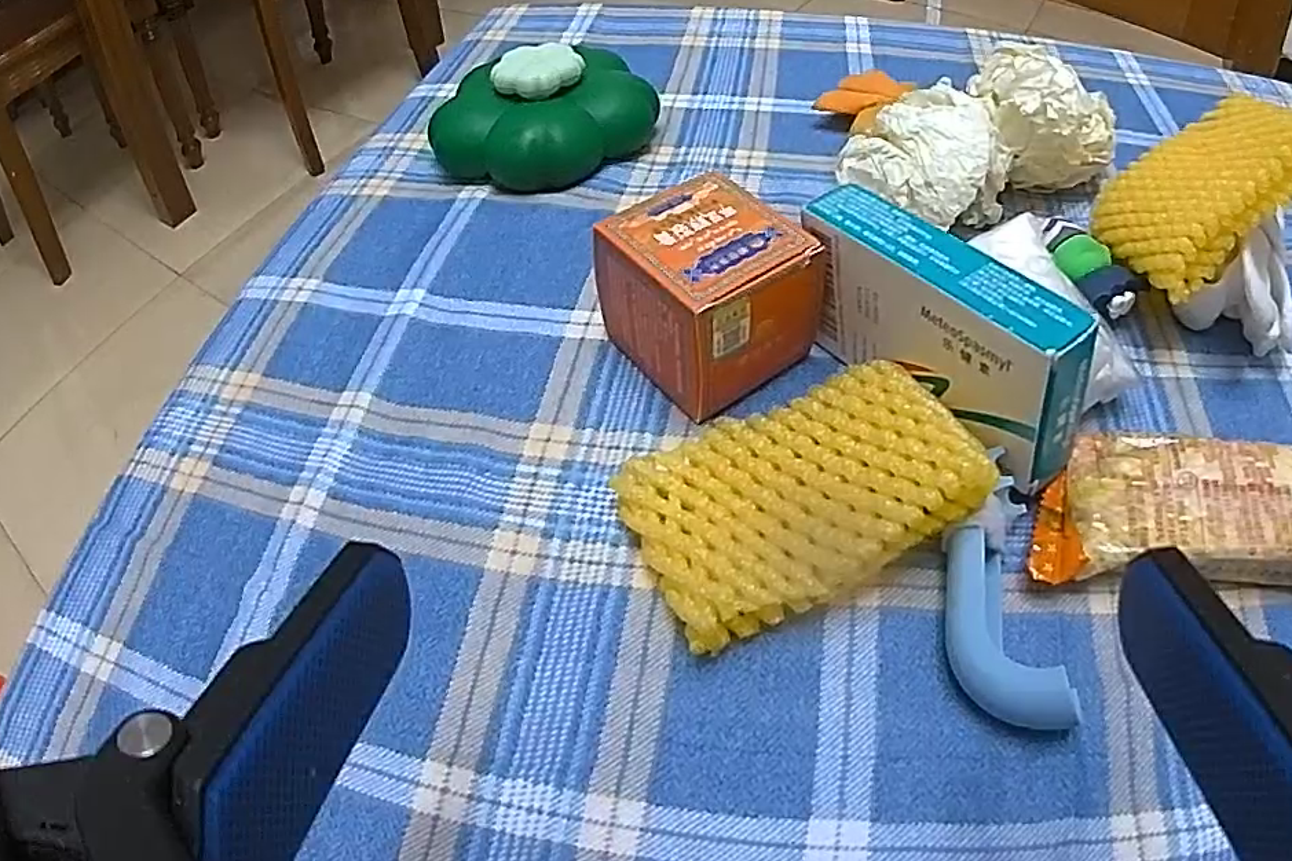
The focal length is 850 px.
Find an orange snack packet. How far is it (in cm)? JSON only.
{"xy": [1201, 506], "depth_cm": 19.2}
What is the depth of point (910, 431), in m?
0.197
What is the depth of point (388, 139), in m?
0.354
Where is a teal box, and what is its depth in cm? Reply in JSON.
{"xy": [947, 326], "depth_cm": 20.3}
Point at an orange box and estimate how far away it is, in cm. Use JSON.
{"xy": [709, 289], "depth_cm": 21.3}
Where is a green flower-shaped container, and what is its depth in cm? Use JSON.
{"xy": [544, 113], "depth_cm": 31.6}
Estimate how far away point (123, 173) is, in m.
1.385
